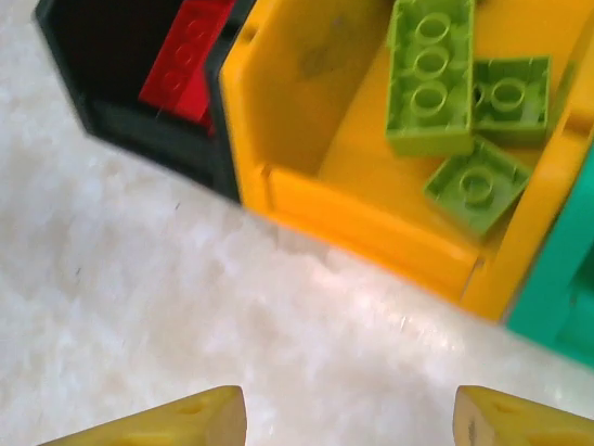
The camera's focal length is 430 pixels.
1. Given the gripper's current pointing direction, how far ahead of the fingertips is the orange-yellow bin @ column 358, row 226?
85 mm.
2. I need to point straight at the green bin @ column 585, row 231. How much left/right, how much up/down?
Right: 63 mm, then up: 27 mm.
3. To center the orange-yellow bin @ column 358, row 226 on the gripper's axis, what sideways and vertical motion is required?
Right: 4 mm, then up: 7 mm.
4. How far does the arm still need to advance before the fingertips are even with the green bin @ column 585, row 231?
35 mm.
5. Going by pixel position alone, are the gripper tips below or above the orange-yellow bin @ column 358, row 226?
Below.
